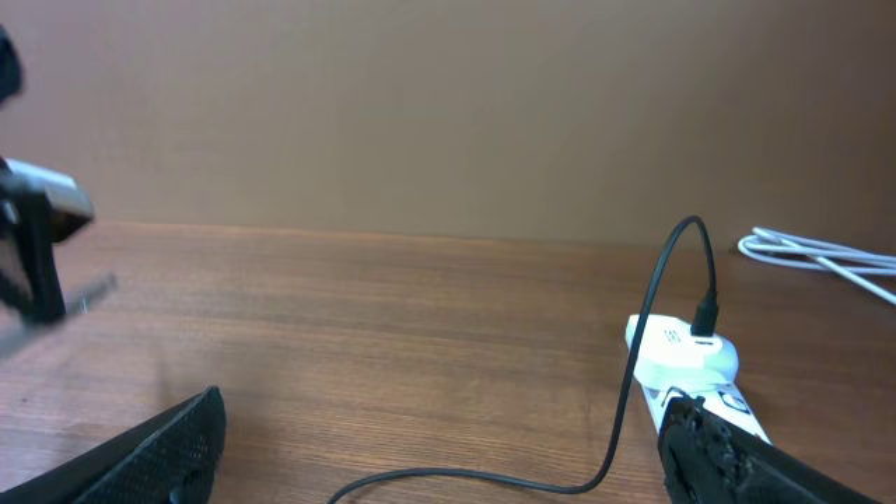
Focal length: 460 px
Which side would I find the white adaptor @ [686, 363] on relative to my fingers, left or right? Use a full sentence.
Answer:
In the photo, the white adaptor @ [686, 363] is found to the right of the gripper.
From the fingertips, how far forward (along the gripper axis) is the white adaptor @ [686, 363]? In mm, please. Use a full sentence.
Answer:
To be level with the white adaptor @ [686, 363], the gripper must still advance 186 mm.
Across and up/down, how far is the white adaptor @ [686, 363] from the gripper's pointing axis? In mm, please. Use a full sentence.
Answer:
The alignment correction needed for the white adaptor @ [686, 363] in the gripper's frame is 170 mm to the right and 133 mm down.
